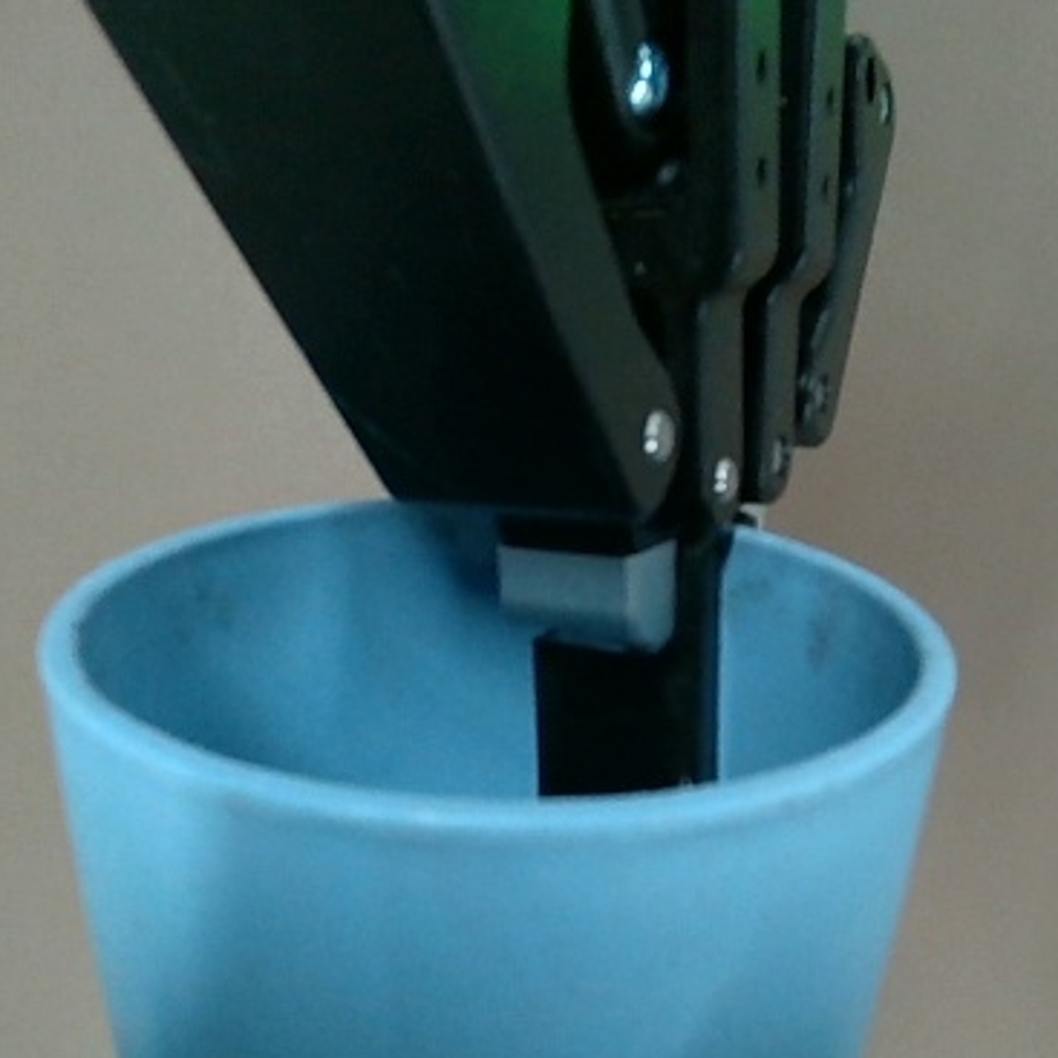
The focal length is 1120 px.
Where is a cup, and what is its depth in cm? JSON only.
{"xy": [488, 1053], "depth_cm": 8.0}
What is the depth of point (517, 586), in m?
0.128
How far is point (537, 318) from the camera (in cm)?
9.5
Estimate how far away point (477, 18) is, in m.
0.081
